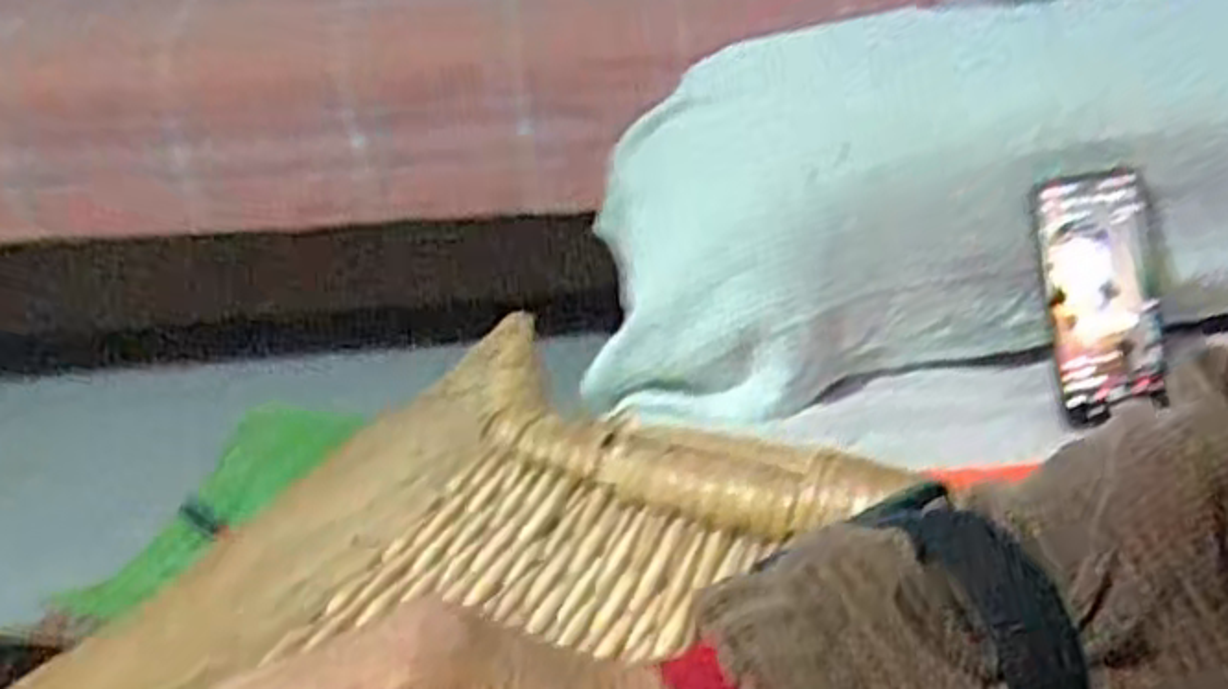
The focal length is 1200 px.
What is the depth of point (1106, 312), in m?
0.78
